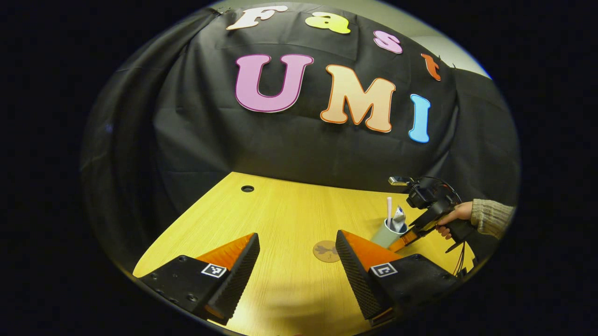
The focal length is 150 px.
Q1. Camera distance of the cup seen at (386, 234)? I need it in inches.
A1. Maybe 13.1 inches.

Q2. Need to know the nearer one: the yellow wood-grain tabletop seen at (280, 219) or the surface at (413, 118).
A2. It looks like the yellow wood-grain tabletop seen at (280, 219) is nearer.

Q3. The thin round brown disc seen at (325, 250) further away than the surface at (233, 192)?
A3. no

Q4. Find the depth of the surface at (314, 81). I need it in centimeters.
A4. The depth is 48.9 centimeters.

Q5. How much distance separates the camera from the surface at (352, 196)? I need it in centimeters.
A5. Estimated at 66.7 centimeters.

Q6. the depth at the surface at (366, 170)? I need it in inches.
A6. It's roughly 26.1 inches from the lens.

